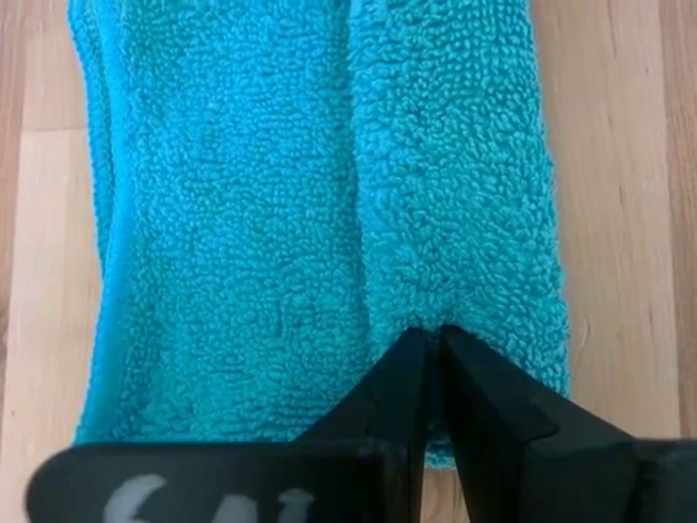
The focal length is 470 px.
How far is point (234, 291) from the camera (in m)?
0.11
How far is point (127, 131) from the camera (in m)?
0.12
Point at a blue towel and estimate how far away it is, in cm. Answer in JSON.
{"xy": [323, 183], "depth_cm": 11.4}
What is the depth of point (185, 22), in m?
0.12
